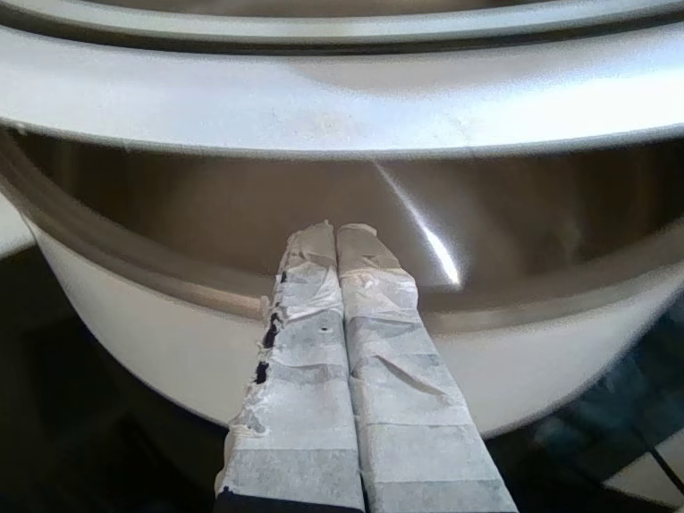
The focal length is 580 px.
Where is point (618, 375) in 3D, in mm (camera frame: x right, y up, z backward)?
(128, -56, -279)

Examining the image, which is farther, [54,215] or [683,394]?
[683,394]

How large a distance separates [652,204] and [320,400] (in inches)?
8.41

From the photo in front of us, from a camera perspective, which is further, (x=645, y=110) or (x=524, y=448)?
(x=524, y=448)

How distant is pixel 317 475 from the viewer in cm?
7.6

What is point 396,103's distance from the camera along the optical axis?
116 millimetres

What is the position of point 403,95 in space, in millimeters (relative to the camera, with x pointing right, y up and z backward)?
(12, 32, -117)

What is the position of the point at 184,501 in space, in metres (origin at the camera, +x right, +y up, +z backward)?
(-0.063, -0.098, -0.221)

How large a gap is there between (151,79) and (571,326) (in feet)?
0.43

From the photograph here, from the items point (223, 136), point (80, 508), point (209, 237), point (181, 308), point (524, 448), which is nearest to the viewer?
point (223, 136)

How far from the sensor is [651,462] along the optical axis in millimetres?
254

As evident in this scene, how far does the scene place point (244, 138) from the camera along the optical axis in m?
0.11

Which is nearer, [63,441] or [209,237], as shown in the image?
[63,441]

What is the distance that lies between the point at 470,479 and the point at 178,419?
0.19m

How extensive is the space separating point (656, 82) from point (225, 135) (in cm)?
8.4

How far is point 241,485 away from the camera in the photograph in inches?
2.91

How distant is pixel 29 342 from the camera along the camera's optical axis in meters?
0.26

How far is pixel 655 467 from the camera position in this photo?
25.3 centimetres

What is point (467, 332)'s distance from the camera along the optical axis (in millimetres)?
152

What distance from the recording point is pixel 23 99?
0.12 m

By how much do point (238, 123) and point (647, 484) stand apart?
0.23 meters

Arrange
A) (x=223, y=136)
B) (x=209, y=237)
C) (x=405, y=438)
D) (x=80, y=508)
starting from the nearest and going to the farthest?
(x=405, y=438)
(x=223, y=136)
(x=80, y=508)
(x=209, y=237)

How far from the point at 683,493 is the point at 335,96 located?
0.23 meters
